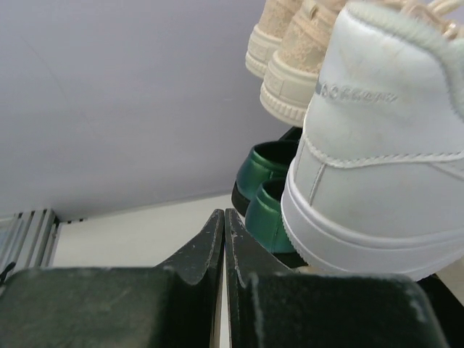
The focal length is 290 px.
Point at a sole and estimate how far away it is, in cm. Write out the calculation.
Location: (287, 87)
Endpoints: (277, 118), (294, 68)
Size in pixels = √((294 − 277)² + (118 − 68)²) = 53 px
Real size ≈ 4.2 cm
Depth = focal length × real size ÷ size in pixels = 290 × 4.2 ÷ 53 = 23.0 cm
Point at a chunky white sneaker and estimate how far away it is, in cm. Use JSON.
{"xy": [268, 32], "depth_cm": 27.9}
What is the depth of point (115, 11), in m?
0.50
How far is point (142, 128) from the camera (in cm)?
65.5
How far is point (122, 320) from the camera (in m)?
0.03
